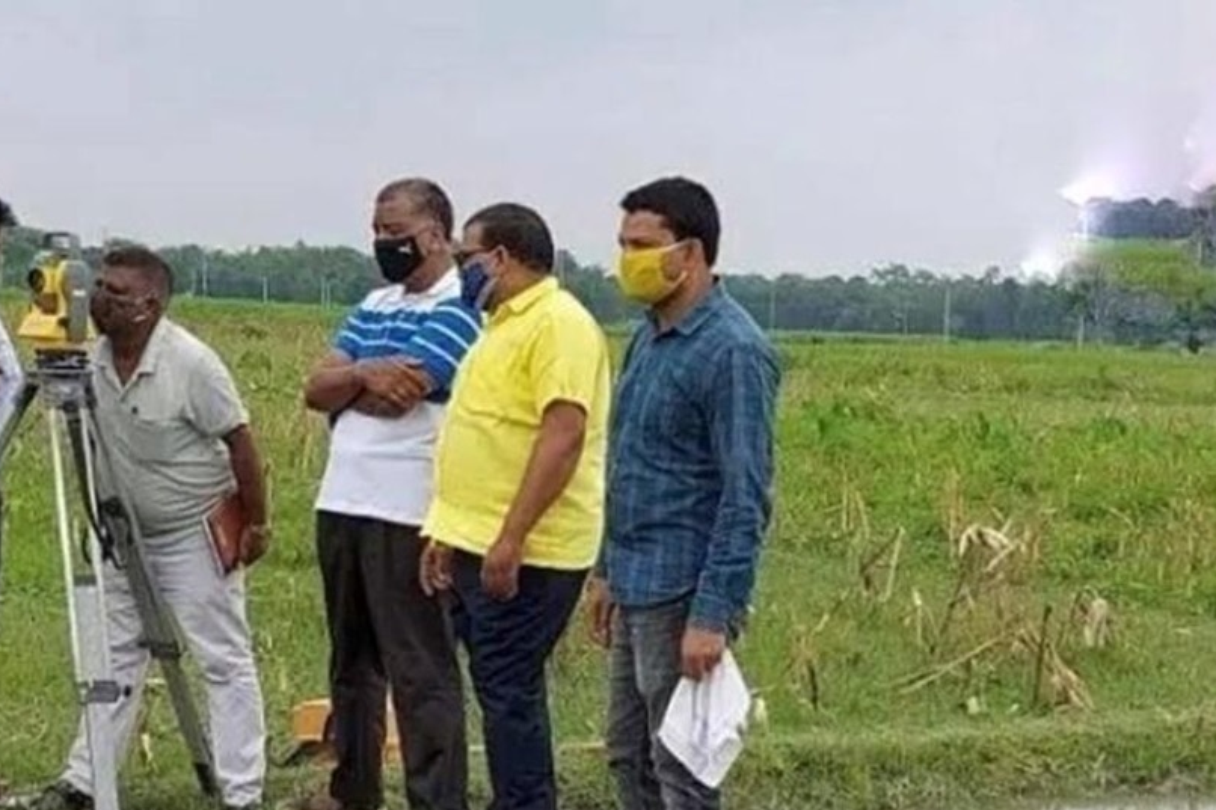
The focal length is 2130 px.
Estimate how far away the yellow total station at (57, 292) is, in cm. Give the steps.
Edges: (54, 232), (52, 352)
Physical size ≈ 29.7 cm
Size in pixels = √((54 - 52)² + (352 - 232)²) = 120 px
Depth = focal length × physical size / size in pixels = 2130 × 29.7 / 120 = 527.2 cm
